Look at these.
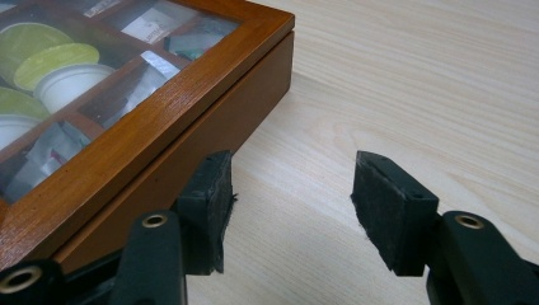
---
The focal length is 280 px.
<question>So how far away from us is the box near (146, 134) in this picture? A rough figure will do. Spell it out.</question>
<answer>One hundred twenty-one millimetres</answer>
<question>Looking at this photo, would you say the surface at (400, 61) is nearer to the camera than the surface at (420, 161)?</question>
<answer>Nope</answer>
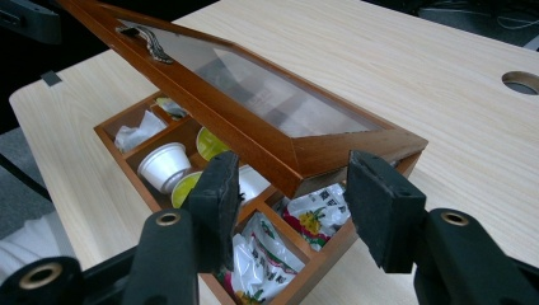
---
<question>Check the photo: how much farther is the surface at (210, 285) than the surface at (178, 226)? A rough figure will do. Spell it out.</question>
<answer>One hundred twenty millimetres</answer>
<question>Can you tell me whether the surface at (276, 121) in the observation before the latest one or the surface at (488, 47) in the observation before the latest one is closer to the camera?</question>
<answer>The surface at (276, 121) in the observation before the latest one</answer>
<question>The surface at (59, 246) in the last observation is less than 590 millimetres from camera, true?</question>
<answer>Yep</answer>
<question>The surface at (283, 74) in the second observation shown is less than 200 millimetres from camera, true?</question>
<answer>Nope</answer>
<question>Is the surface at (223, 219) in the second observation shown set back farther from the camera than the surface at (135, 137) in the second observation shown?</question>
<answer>Nope</answer>
